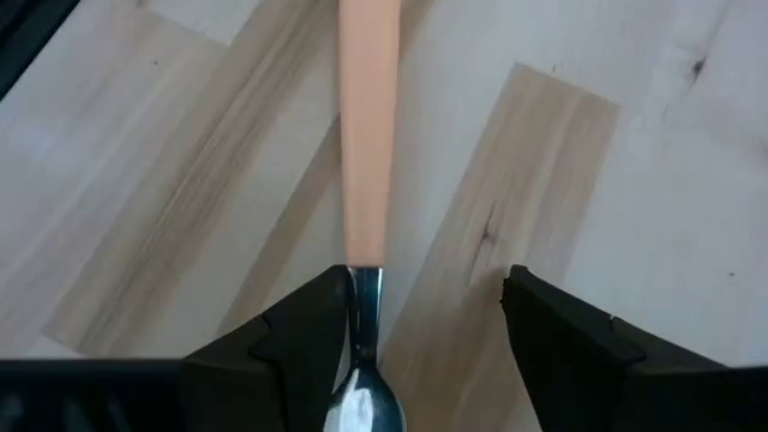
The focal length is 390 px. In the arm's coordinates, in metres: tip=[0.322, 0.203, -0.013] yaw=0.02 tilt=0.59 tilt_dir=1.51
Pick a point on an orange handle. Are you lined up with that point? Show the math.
Orange handle: at (369, 23)
Spot straight below the gripper: (426, 284)
Error right in the picture ~ -0.017 m
Error up in the picture ~ 0.064 m
Picture right, in the arm's axes = (cos(yaw), sin(yaw)) = (cos(0.02), sin(0.02)) = (1.000, 0.020)
Picture up, in the arm's axes = (-sin(yaw), cos(yaw)) = (-0.020, 1.000)
Move = error right * picture right + error up * picture up = -0.017 * (1.000, 0.020) + 0.064 * (-0.020, 1.000) = (-0.018, 0.064) m
Goal = tip + move = (0.322, 0.203) + (-0.018, 0.064) = (0.304, 0.267) m
Length of the move = sqrt((-0.018)**2 + 0.064**2) = 0.066 m
Lined up (within 0.02 m)? 0.066 >= 0.02, so no
